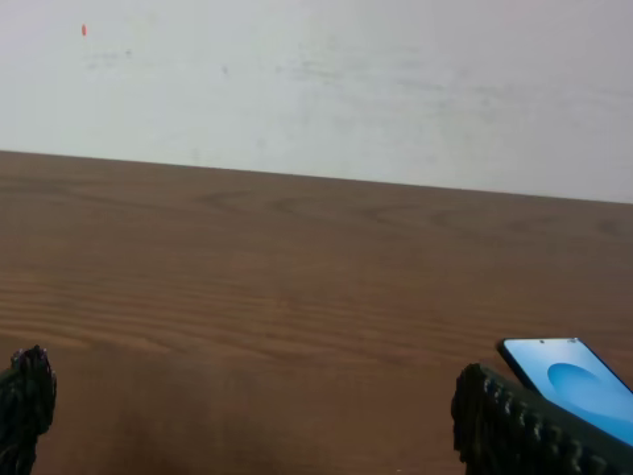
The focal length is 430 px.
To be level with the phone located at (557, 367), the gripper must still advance 17.9cm.
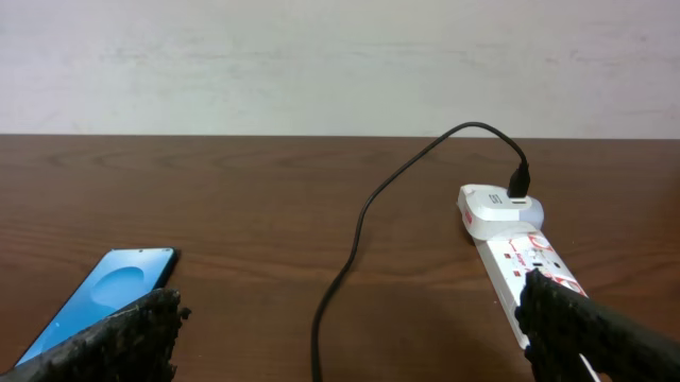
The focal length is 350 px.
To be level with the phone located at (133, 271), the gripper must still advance 19.4cm.
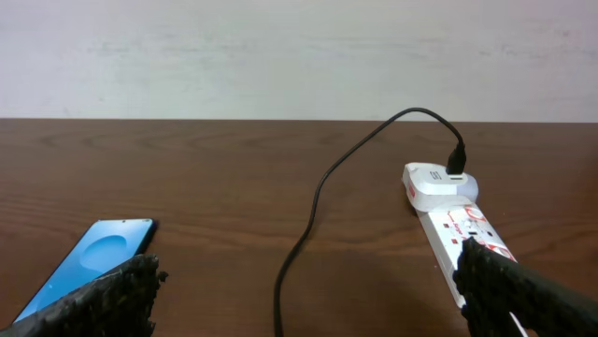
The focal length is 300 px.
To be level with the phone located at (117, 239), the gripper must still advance 19.4cm.
